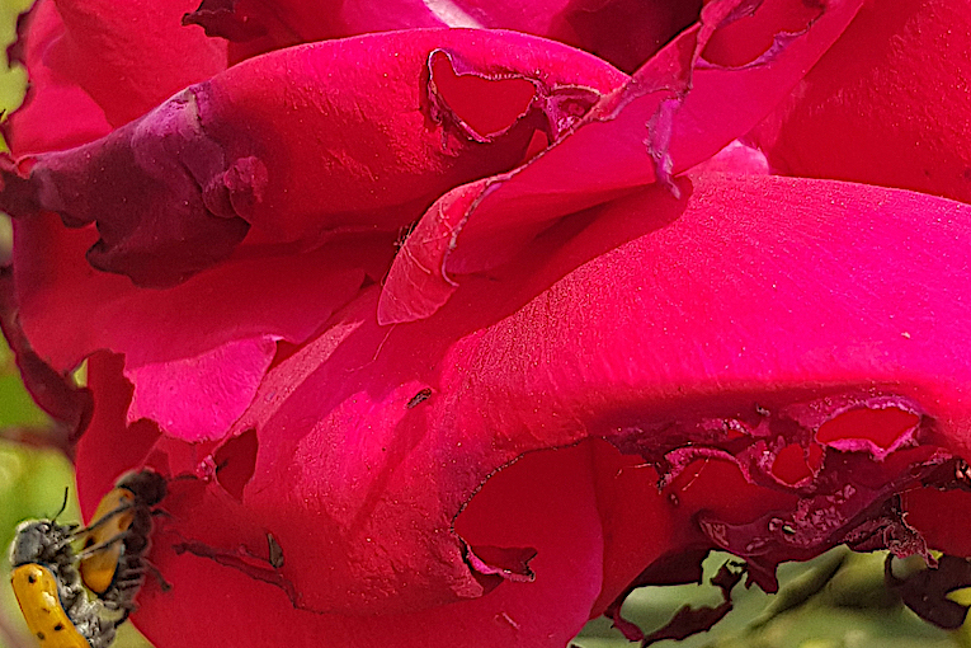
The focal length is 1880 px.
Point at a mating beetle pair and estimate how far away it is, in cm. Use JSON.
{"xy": [85, 568], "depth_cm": 14.1}
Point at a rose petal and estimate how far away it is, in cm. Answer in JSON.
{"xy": [306, 145], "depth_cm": 11.5}
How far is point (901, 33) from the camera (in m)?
0.114
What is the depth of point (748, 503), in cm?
11.5
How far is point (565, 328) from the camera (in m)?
0.108
